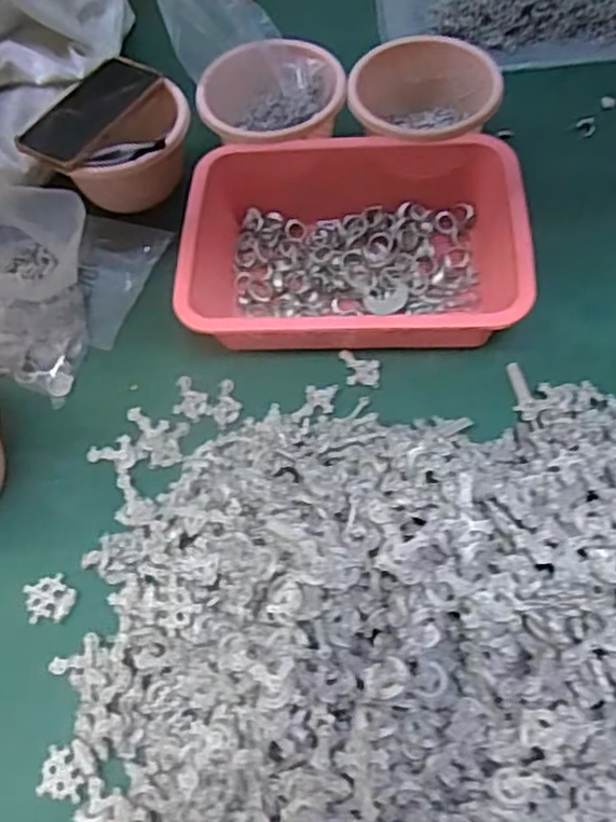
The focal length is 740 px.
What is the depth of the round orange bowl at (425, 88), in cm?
77.6
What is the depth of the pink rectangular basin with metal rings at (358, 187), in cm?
69.1
